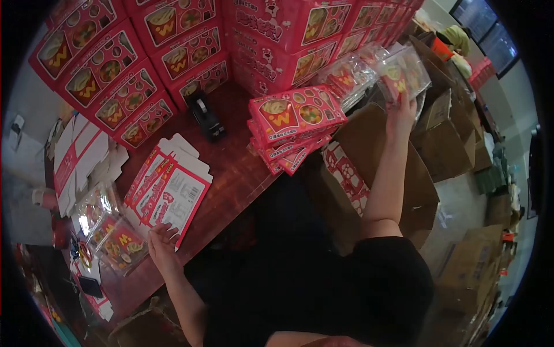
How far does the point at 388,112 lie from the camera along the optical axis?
1.103ft

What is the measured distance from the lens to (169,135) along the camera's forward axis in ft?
1.612

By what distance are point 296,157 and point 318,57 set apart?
0.881 feet

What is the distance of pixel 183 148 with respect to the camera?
1.547 ft

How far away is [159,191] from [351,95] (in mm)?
614

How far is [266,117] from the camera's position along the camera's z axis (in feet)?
1.250

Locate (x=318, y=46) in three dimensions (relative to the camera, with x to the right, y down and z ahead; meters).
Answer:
(0.104, -0.278, 0.321)

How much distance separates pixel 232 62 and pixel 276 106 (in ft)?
0.809

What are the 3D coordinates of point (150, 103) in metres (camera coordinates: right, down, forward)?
(-0.338, -0.183, 0.380)

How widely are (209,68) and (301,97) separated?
285 mm

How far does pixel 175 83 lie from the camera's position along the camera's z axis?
39.5 centimetres

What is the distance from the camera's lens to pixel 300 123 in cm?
37.4

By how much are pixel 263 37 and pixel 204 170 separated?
36.5 centimetres

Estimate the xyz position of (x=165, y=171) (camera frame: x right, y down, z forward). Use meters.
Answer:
(-0.307, 0.005, 0.440)

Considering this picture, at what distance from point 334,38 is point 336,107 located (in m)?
0.188

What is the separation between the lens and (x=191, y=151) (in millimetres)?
472

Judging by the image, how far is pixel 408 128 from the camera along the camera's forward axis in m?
0.298

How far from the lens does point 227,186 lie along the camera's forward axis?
0.457 m
